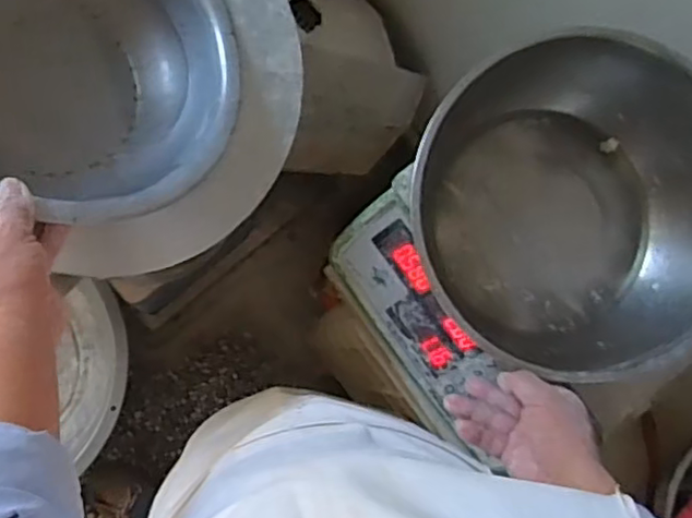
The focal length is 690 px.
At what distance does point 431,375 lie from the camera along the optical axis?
2.452 ft

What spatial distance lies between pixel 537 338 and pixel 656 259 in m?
0.14

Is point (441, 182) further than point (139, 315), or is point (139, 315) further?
point (139, 315)

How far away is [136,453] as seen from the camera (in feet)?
4.17

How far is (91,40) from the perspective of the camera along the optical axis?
0.63 meters

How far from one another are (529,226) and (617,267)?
0.10 meters

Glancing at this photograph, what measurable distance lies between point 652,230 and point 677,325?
105 millimetres

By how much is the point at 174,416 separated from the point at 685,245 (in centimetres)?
95.9

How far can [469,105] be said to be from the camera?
0.68 metres

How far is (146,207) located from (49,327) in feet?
0.45

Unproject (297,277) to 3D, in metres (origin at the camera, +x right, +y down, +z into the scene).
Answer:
(-0.105, 0.045, 1.396)

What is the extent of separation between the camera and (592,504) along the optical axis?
32.2 centimetres

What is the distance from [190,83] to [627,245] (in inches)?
17.55

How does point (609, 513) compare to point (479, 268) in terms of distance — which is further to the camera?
point (479, 268)

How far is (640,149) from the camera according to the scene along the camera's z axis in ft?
2.34

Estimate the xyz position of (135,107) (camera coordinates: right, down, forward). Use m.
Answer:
(-0.194, -0.134, 0.634)

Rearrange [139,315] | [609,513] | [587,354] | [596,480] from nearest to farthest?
[609,513] → [596,480] → [587,354] → [139,315]

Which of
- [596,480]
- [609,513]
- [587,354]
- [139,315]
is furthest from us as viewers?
[139,315]

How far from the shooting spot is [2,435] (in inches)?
13.62

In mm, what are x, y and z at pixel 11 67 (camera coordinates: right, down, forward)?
(-289, -161, 591)

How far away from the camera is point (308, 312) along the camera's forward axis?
1.39 m

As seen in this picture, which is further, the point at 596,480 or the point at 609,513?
the point at 596,480

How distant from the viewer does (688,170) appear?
2.293 ft
